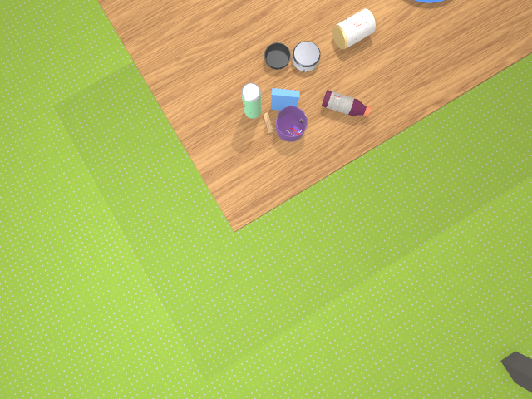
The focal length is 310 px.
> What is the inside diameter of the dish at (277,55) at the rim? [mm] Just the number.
77
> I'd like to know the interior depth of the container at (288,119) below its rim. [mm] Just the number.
49
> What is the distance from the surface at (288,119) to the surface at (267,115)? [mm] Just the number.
65
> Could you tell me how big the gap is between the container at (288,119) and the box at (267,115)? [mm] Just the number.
9
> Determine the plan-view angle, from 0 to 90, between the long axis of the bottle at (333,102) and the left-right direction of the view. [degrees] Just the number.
18
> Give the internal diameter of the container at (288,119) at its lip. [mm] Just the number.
88
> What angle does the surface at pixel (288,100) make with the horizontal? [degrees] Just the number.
89
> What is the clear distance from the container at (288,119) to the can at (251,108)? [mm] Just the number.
55
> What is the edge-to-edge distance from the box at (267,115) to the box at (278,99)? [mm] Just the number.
15
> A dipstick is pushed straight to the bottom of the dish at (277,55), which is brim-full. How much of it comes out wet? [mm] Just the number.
21
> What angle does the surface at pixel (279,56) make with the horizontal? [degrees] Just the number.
0
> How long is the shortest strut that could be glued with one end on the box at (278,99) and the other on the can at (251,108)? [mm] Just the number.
29
